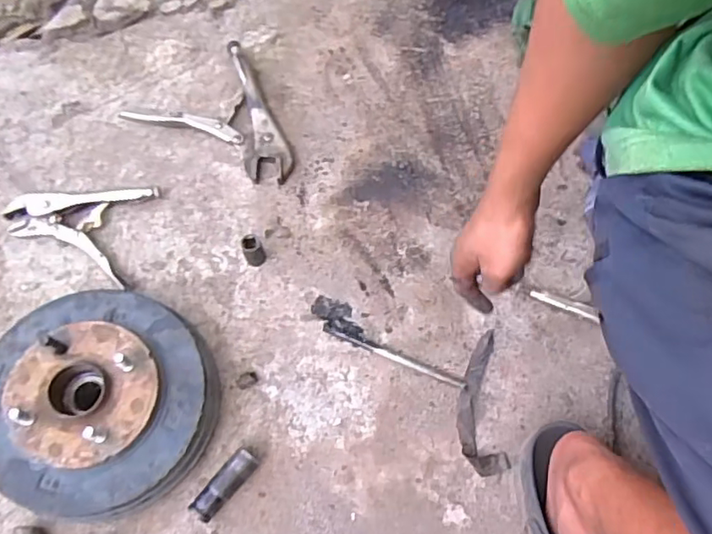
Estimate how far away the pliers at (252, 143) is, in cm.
71.7
